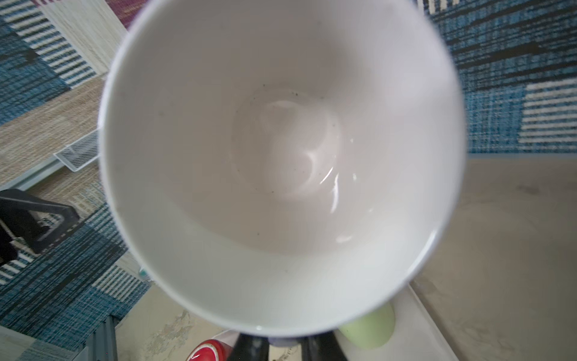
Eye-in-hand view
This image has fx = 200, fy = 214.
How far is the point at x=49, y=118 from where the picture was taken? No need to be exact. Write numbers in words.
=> Fifty centimetres.
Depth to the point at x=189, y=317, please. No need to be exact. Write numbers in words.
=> Forty-six centimetres.
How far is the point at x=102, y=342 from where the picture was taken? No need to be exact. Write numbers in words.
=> Fifty-five centimetres.
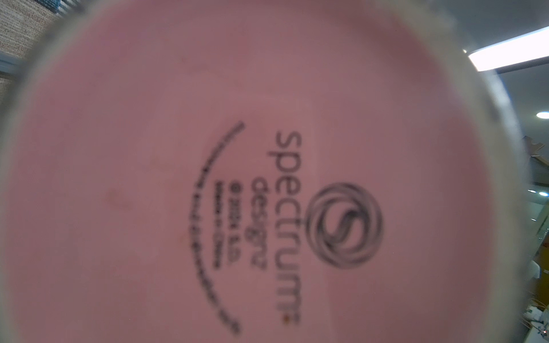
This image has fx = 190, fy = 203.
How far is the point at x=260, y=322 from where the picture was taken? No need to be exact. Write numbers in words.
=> Seven centimetres.
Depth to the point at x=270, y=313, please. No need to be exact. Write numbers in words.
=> Six centimetres.
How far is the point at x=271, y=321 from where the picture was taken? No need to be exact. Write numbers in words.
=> Six centimetres.
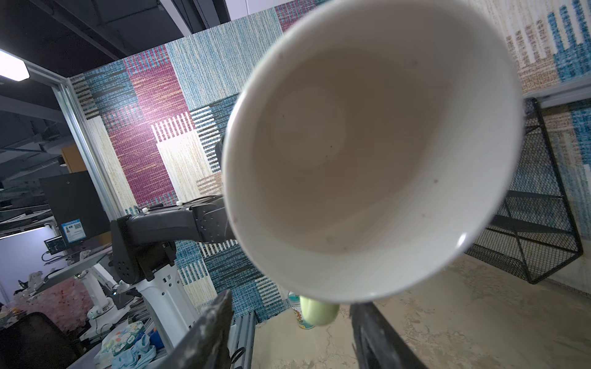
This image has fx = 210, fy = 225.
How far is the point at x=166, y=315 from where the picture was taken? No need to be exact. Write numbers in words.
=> Forty-one centimetres.
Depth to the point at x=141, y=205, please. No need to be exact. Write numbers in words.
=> Seventy-one centimetres.
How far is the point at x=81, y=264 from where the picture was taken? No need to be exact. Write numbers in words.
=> Seventy-five centimetres.
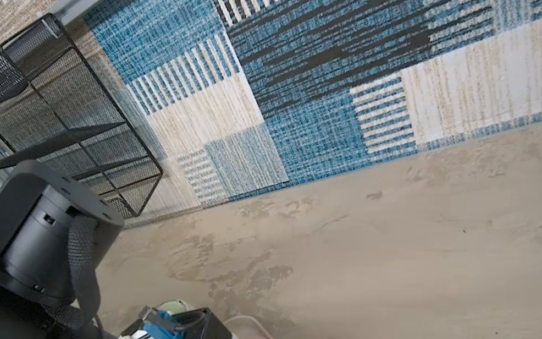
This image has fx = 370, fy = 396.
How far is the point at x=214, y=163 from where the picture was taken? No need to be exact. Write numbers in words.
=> Seventy centimetres.
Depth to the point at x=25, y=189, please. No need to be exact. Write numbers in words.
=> Nineteen centimetres.
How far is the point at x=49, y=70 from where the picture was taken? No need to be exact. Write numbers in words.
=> Sixty-five centimetres.
